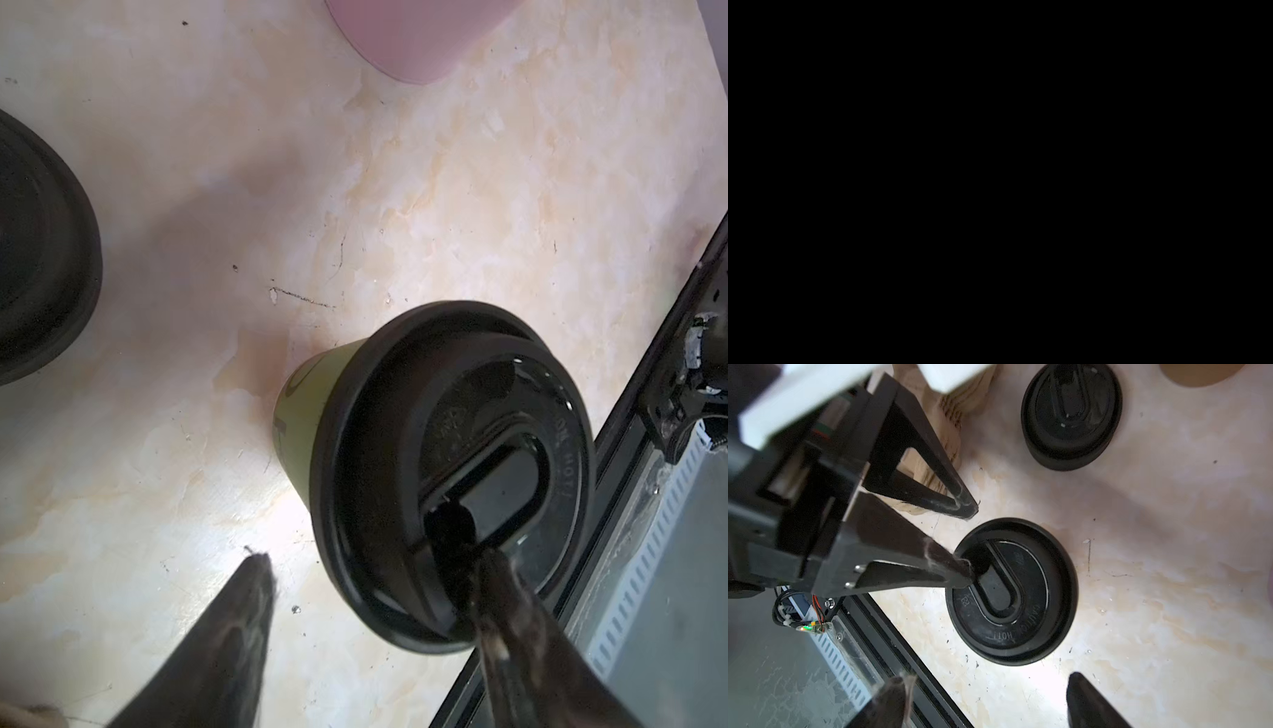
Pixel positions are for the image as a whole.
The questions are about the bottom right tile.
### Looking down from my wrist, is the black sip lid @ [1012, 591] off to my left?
No

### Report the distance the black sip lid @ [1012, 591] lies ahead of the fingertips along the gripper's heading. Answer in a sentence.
The axial distance from the jaws to the black sip lid @ [1012, 591] is 51 mm.

